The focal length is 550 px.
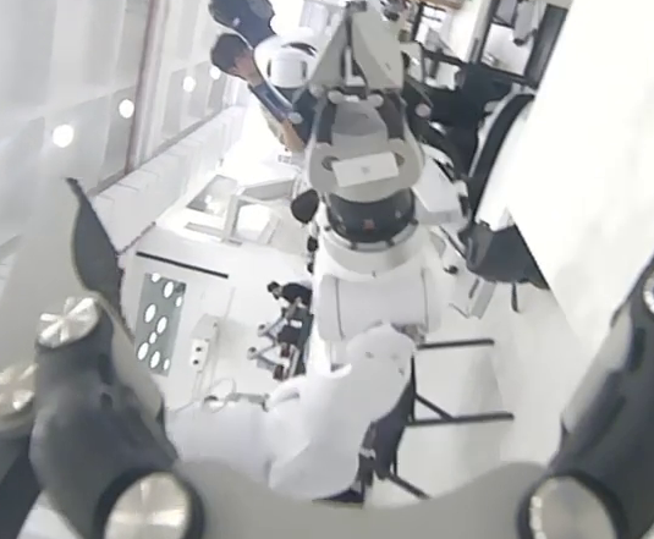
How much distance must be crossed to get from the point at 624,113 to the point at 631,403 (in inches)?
16.84

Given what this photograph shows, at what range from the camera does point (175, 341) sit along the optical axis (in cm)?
531.5

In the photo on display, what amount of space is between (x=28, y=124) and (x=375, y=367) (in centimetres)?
459.1

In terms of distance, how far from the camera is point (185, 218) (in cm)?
562.0

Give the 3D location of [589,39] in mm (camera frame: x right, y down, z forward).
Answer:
(275, -238, 501)

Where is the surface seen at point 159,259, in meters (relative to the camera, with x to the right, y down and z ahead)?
(-1.487, -0.166, 5.368)

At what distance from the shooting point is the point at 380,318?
423mm

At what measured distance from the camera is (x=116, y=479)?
76 mm

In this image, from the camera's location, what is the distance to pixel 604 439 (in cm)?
7.0

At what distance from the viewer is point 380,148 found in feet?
1.042

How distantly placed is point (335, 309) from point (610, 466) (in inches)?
14.22

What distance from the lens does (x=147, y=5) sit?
4.790 metres

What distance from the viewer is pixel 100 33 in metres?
4.474

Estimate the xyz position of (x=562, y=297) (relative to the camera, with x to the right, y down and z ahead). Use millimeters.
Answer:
(215, 23, 487)

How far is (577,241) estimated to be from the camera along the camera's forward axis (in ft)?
1.543
